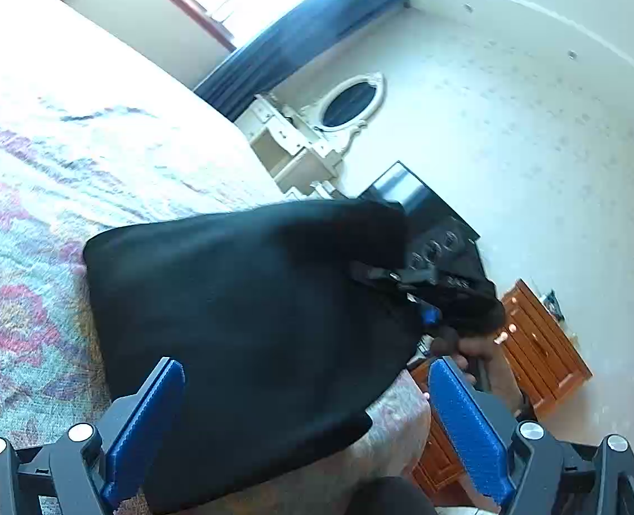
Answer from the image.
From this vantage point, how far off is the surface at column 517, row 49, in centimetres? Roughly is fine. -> ~248 centimetres
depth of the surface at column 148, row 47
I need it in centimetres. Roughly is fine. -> ~238 centimetres
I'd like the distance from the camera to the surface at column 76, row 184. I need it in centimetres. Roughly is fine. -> ~33 centimetres
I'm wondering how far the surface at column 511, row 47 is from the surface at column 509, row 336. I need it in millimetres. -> ~2830 millimetres
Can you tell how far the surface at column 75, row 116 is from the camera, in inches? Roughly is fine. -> ~17 inches
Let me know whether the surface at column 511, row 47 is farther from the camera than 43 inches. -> yes
